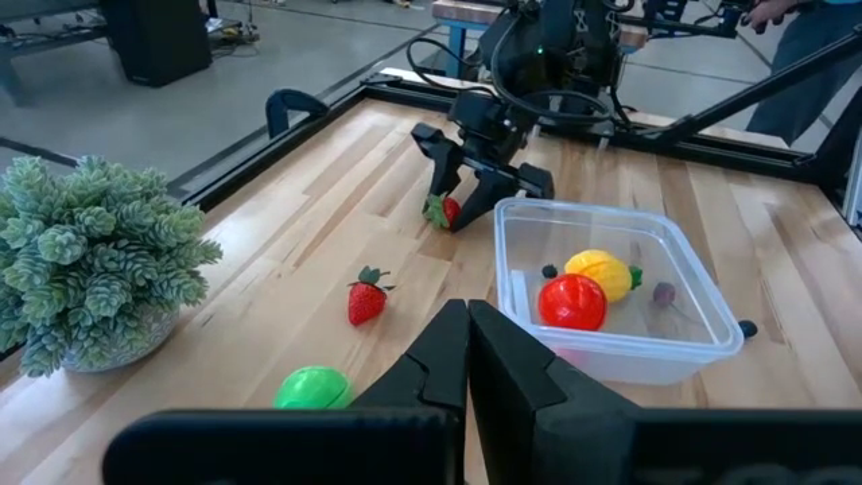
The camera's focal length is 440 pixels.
- Between the strawberry at (367, 302) and the red tomato at (573, 302), which has the smaller pixel column number, counting from the image's left edge: the red tomato at (573, 302) or the strawberry at (367, 302)?
(a) the red tomato
(b) the strawberry
- (b)
- A person faces the camera. To push the strawberry at (367, 302) toward the red tomato at (573, 302), which way should they slide it, their left or right?
(a) left
(b) right
- (a)
